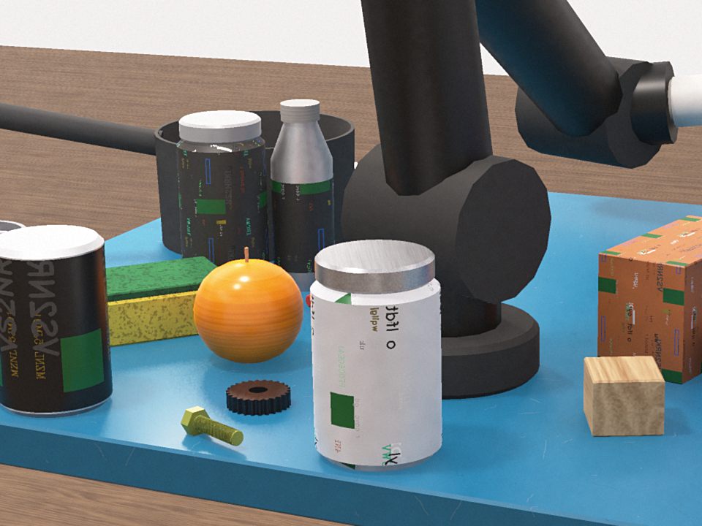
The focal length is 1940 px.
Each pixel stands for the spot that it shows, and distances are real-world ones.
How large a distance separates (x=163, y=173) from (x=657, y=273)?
0.510 meters

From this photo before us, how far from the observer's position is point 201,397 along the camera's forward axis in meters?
1.264

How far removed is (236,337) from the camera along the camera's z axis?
129.8 centimetres

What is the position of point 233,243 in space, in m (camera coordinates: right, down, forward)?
(-0.089, -0.015, 1.468)

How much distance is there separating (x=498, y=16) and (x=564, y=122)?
286 mm

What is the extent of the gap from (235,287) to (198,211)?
0.179 meters

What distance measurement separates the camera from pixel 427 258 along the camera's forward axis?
1.116 meters

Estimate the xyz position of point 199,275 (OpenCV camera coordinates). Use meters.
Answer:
(-0.109, 0.009, 1.404)

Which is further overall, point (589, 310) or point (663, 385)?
point (589, 310)

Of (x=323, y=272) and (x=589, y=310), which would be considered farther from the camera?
(x=589, y=310)

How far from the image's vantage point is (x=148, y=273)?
55.63 inches

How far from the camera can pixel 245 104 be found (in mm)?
5774

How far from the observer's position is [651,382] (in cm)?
116.7

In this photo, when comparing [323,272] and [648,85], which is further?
[648,85]

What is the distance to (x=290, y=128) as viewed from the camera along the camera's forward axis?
1.480 metres

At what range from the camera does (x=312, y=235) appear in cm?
149.0

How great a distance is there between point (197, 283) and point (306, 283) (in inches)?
5.33
